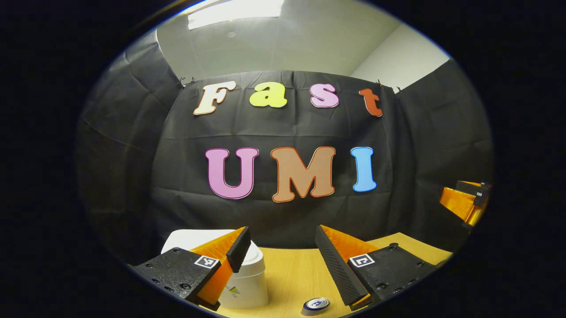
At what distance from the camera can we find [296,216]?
66.1cm

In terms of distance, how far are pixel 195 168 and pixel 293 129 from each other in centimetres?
60.6

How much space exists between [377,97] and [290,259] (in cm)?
122.2

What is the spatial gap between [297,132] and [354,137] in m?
0.321

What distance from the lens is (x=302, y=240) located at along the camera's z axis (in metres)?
0.656

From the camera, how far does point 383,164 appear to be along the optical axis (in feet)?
2.092

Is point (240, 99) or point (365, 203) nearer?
point (365, 203)

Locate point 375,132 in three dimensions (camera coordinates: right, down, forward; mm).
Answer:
(551, -187, 685)

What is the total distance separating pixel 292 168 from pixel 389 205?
0.618m

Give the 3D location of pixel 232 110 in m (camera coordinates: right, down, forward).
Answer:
(-0.298, -0.339, 0.744)

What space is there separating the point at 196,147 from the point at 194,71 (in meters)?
2.020

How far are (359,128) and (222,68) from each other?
7.202ft

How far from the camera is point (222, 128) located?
28.39 inches

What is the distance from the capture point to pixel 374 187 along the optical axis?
25.02 inches

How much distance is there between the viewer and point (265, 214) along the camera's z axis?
658 mm

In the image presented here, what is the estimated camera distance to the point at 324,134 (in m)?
0.693

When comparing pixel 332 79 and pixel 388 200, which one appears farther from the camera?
pixel 332 79

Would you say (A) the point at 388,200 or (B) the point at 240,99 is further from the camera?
(B) the point at 240,99

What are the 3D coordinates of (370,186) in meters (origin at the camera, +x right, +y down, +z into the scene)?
(0.475, 0.162, 0.642)

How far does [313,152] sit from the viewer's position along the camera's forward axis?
68.1cm

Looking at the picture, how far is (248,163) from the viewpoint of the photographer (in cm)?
68.1
